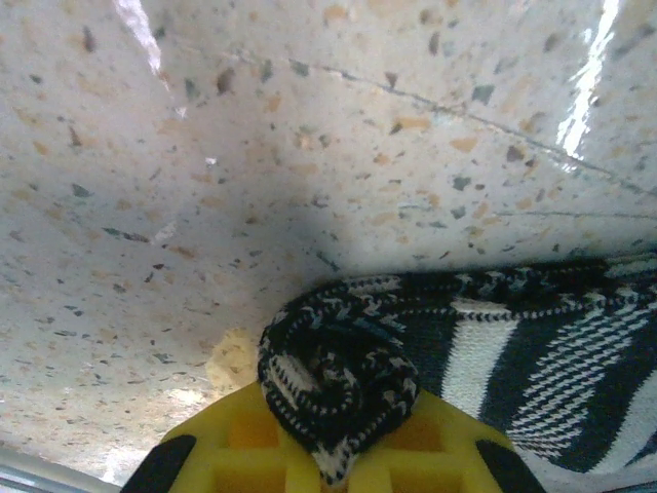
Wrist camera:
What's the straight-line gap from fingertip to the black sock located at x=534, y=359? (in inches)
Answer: 2 inches
